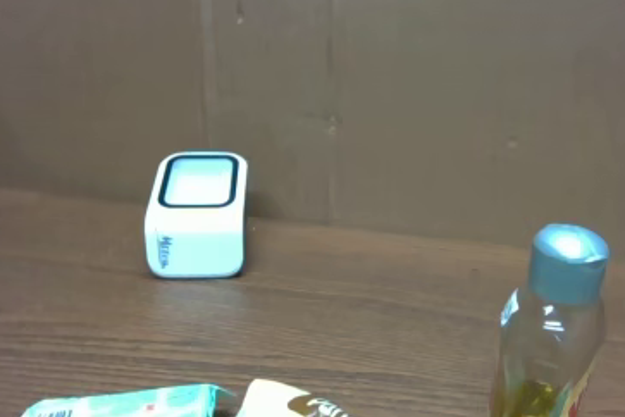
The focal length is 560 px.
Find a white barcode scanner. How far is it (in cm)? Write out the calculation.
Pixel: (197, 197)
Edge pixels: (147, 213), (243, 217)
Apparent span = √((243 − 147)² + (217 − 213)²) = 96 px
True span ≈ 8.8 cm
Depth = focal length × true span / apparent span = 560 × 8.8 / 96 = 51.3 cm
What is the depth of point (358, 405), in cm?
37.4
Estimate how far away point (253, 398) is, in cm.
31.1
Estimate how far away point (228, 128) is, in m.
0.634
